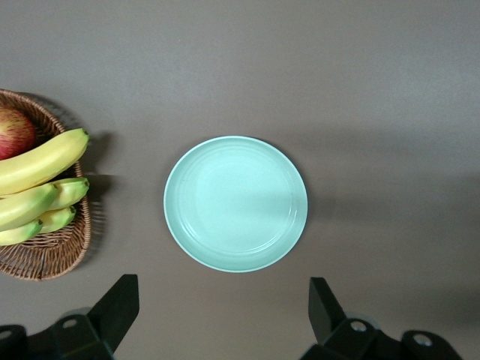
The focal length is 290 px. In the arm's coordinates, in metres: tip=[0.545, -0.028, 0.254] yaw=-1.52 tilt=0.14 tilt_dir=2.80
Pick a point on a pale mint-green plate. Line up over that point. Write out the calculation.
Pale mint-green plate: at (235, 196)
Spot straight below the gripper: (244, 188)
Error right in the image: about -0.013 m
Error up in the image: about -0.013 m
Image right, in the arm's axes = (cos(yaw), sin(yaw)) = (cos(-1.52), sin(-1.52)) = (0.051, -0.999)
Image up, in the arm's axes = (-sin(yaw), cos(yaw)) = (0.999, 0.051)
Move = error right * image right + error up * image up = -0.013 * (0.051, -0.999) + (-0.013) * (0.999, 0.051) = (-0.014, 0.012) m
Goal = tip + move = (0.545, -0.028) + (-0.014, 0.012) = (0.531, -0.016) m
Distance to move = sqrt((-0.014)^2 + 0.012^2) = 0.018 m
Already lined up (within 0.02 m)? 0.018 < 0.02, so yes
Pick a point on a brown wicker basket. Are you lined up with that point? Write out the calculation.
Brown wicker basket: at (49, 255)
Spot straight below the gripper: (244, 188)
Error right in the image: about -0.308 m
Error up in the image: about -0.107 m
Image right, in the arm's axes = (cos(yaw), sin(yaw)) = (cos(-1.52), sin(-1.52)) = (0.051, -0.999)
Image up, in the arm's axes = (-sin(yaw), cos(yaw)) = (0.999, 0.051)
Move = error right * image right + error up * image up = -0.308 * (0.051, -0.999) + (-0.107) * (0.999, 0.051) = (-0.123, 0.302) m
Goal = tip + move = (0.545, -0.028) + (-0.123, 0.302) = (0.422, 0.274) m
Distance to move = sqrt((-0.123)^2 + 0.302^2) = 0.326 m
Lined up (within 0.02 m)? 0.326 >= 0.02, so no
